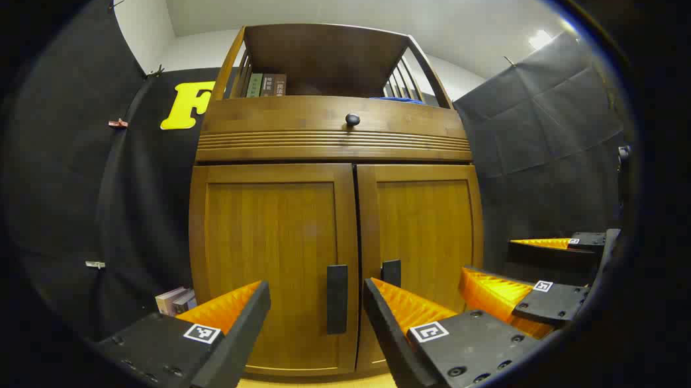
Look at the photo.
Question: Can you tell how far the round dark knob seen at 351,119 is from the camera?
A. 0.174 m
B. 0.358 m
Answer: B.

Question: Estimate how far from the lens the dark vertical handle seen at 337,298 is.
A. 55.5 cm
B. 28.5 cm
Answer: B.

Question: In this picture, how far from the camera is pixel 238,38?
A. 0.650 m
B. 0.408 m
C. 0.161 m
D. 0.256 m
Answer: B.

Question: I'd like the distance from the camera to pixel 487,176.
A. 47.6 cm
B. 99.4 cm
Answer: B.

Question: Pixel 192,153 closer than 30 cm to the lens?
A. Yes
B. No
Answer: B.

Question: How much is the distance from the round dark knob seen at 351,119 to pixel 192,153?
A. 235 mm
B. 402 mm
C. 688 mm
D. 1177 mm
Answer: C.

